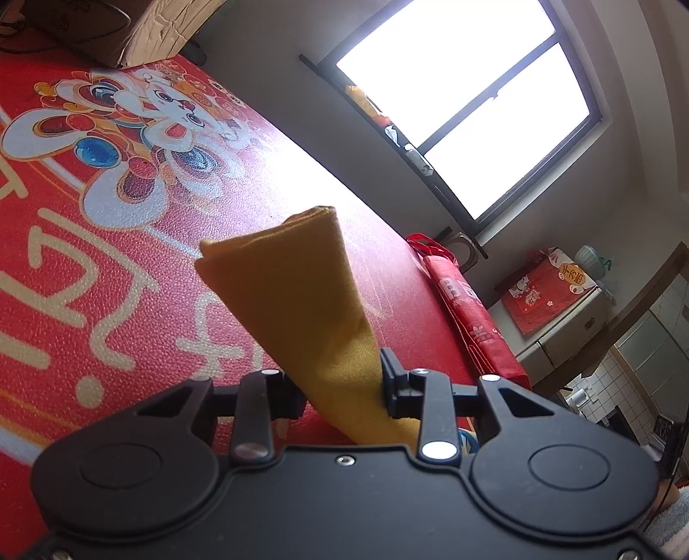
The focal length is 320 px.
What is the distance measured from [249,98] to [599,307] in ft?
7.444

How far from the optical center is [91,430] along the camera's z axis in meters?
0.053

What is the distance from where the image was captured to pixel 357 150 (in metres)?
1.475

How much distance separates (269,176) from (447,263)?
501 mm

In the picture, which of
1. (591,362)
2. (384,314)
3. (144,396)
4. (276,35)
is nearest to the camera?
(144,396)

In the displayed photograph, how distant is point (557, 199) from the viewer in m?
1.798

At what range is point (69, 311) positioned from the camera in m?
0.091

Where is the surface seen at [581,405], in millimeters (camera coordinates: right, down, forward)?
(2842, 1488, 2869)

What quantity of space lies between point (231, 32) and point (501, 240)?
1.949 m

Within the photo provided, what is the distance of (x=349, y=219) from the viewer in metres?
0.538

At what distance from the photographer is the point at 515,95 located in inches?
58.89

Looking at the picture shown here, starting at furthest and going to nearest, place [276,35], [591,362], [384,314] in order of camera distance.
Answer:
1. [591,362]
2. [276,35]
3. [384,314]

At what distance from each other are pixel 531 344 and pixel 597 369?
2.559 m

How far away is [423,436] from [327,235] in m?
0.065

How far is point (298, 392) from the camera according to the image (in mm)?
112

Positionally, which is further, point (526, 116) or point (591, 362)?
point (591, 362)

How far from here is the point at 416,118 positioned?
1533 mm

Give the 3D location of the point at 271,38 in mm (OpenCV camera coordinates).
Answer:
(-311, -1031, 1058)

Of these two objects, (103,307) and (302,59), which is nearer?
(103,307)

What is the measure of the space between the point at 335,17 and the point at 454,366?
1.430 meters

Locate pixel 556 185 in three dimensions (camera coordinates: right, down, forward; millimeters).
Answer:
(1417, -637, 1750)

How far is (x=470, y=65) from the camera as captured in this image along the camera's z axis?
1.366 meters

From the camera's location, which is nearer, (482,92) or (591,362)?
(482,92)
